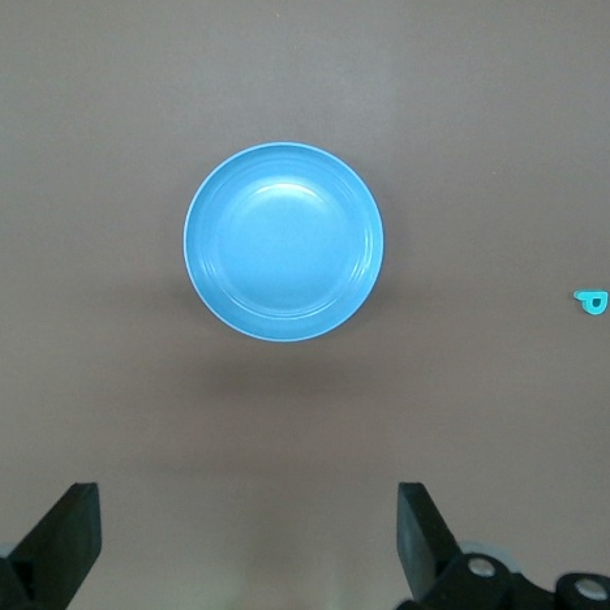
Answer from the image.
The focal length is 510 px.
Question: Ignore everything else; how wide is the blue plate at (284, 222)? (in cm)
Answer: It's about 19.6 cm across.

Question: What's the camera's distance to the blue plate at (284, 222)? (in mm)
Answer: Approximately 515 mm.

